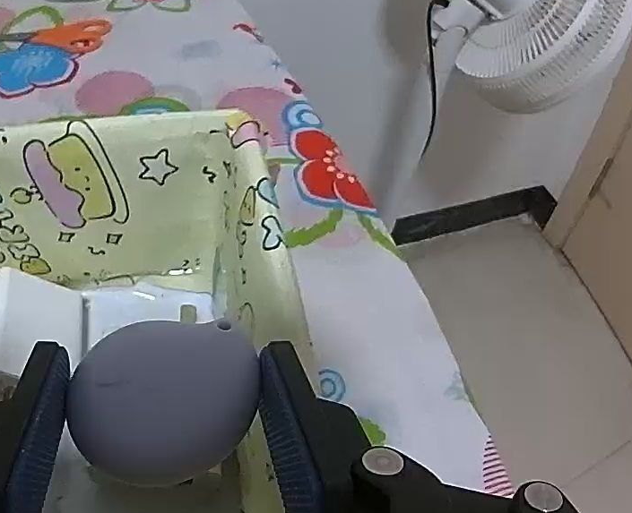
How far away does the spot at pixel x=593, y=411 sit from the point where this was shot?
Looks like 106.5 centimetres.
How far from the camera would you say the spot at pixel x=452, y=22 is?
It's about 59.8 centimetres away.
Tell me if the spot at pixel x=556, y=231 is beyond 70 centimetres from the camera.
Yes
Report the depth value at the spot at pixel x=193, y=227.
That's 21.0 centimetres.
